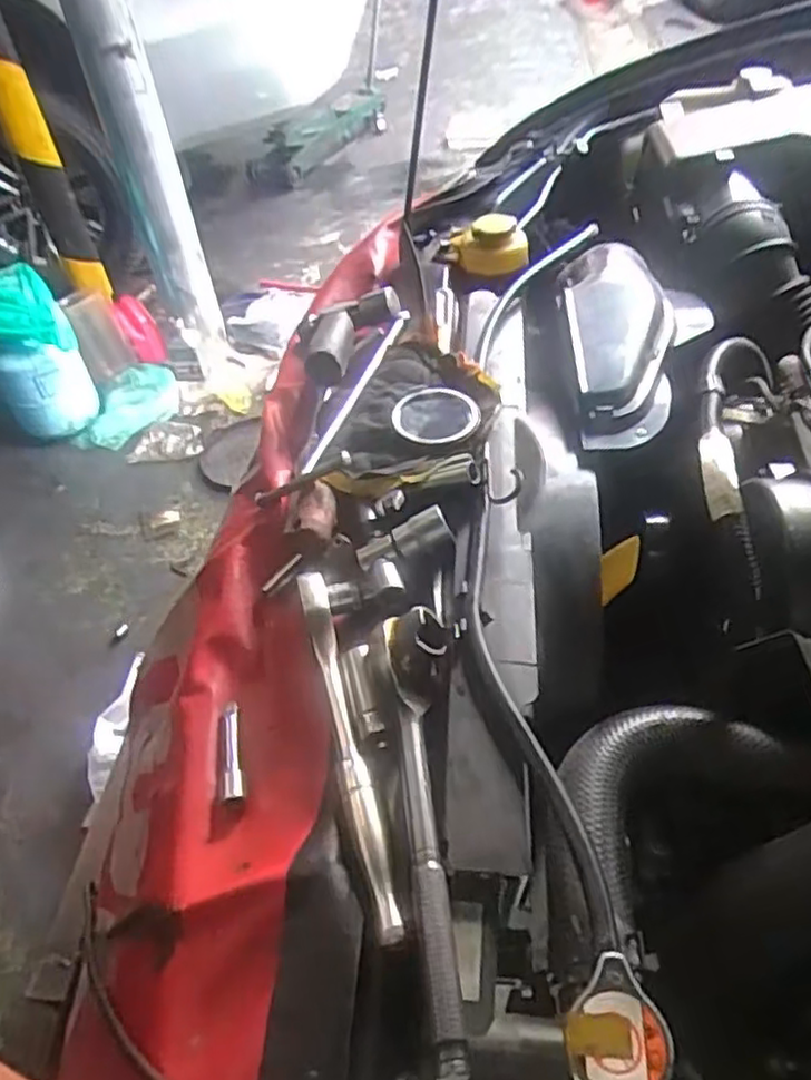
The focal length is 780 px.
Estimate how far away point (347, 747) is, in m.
0.449
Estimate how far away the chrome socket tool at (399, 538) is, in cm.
54.4
